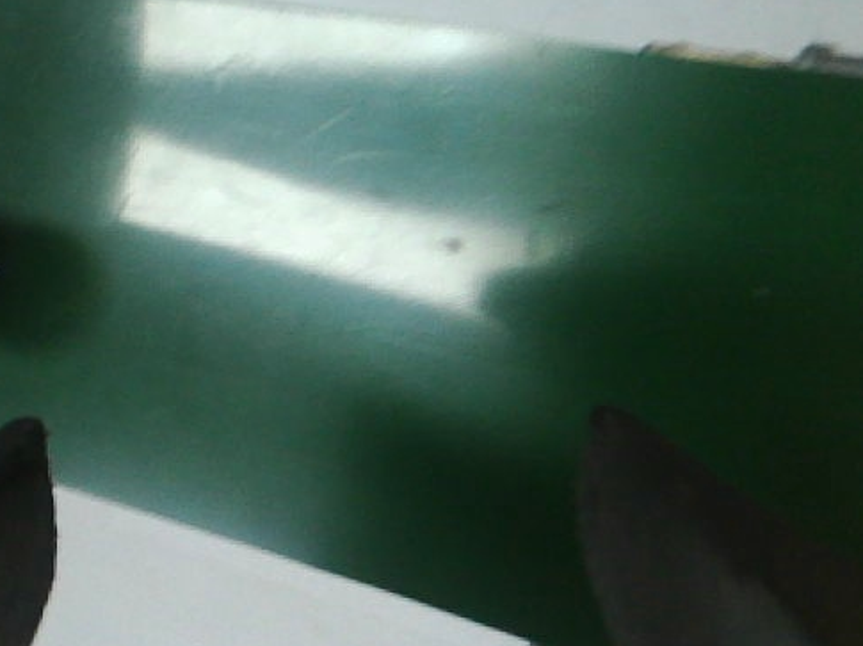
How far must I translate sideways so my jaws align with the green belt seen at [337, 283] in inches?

Right 0.1 inches.

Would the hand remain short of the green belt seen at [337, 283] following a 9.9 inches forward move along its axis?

No.

